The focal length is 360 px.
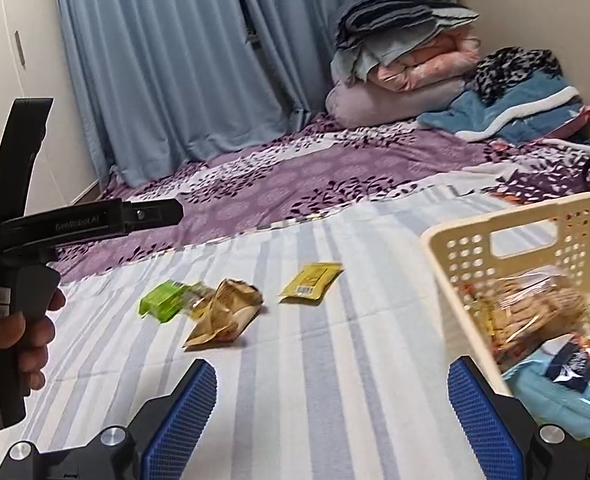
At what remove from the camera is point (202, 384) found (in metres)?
0.10

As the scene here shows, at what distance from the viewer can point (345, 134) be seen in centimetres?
135.0

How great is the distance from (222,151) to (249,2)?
0.69 m

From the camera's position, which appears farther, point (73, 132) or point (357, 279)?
point (73, 132)

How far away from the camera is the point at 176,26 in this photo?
132.8cm

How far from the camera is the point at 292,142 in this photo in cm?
143.1

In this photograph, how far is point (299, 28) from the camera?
141.7cm

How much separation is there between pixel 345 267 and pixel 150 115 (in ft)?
4.63

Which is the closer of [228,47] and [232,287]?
[232,287]

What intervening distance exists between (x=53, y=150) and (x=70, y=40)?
543mm

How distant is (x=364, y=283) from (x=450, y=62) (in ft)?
3.75

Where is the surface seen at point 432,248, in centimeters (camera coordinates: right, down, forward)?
(9.9, 0.6, 24.6)

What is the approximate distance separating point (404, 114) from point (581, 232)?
1.16 meters

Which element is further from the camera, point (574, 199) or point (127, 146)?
point (127, 146)

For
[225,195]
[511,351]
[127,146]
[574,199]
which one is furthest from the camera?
[127,146]

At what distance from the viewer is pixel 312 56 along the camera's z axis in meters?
1.50

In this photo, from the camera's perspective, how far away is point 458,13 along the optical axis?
1.04 m

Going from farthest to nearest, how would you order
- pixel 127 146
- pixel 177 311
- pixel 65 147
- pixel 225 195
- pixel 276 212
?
1. pixel 127 146
2. pixel 65 147
3. pixel 225 195
4. pixel 276 212
5. pixel 177 311

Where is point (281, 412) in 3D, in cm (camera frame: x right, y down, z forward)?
(-1.4, 14.0, 27.0)

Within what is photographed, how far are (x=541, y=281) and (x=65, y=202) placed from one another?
5.295ft

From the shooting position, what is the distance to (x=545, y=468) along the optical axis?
0.05 m

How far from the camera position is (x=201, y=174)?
4.644 ft

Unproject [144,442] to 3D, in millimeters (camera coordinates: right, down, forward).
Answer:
(-38, 48, 72)
